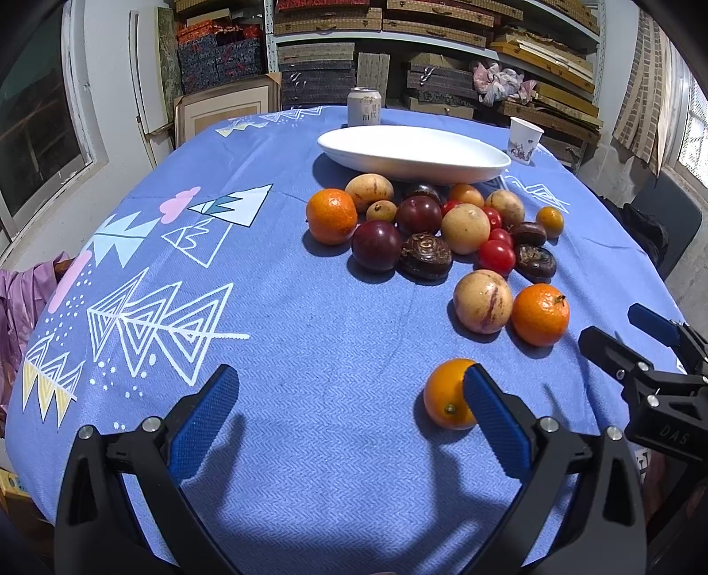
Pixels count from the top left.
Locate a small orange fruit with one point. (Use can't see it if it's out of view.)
[447, 394]

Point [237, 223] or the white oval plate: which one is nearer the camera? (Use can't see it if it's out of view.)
point [237, 223]

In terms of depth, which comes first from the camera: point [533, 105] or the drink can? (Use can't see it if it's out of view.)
the drink can

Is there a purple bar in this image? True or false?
false

